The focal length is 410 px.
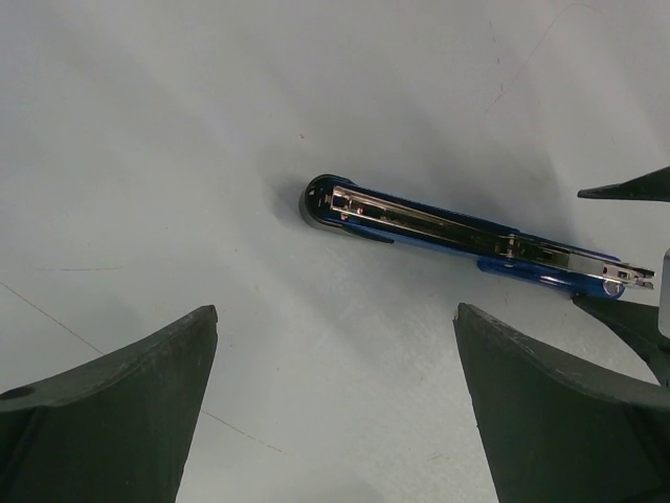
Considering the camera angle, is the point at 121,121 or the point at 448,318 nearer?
the point at 121,121

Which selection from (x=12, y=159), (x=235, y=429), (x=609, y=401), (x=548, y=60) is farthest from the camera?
(x=548, y=60)

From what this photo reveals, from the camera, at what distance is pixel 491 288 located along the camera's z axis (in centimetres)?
29.1

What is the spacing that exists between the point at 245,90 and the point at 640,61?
357mm

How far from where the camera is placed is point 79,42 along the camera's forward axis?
195 millimetres

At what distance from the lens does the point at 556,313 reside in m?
0.316

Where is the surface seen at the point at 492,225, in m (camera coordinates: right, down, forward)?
(0.099, -0.019, 0.263)

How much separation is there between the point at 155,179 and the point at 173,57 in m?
0.065

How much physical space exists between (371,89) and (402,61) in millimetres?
32

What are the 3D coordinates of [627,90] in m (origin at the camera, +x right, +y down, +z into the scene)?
(0.253, -0.143, 0.354)

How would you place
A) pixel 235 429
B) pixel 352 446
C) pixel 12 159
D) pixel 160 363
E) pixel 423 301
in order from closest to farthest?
pixel 160 363
pixel 12 159
pixel 235 429
pixel 352 446
pixel 423 301

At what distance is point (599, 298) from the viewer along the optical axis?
0.996 feet

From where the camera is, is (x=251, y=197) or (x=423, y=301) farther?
(x=423, y=301)

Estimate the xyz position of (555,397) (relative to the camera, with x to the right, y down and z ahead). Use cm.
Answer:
(4.4, 2.9, 8.2)

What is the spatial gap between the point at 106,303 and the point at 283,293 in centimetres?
8.9

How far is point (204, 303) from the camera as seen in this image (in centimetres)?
21.7

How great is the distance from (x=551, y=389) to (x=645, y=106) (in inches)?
15.57

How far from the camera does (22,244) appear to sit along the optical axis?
18.6 centimetres

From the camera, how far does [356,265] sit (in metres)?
0.250

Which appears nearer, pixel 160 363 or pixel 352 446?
pixel 160 363

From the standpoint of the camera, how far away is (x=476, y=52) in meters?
0.289

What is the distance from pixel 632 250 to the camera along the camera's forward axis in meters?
0.353

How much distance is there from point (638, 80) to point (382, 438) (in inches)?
14.75
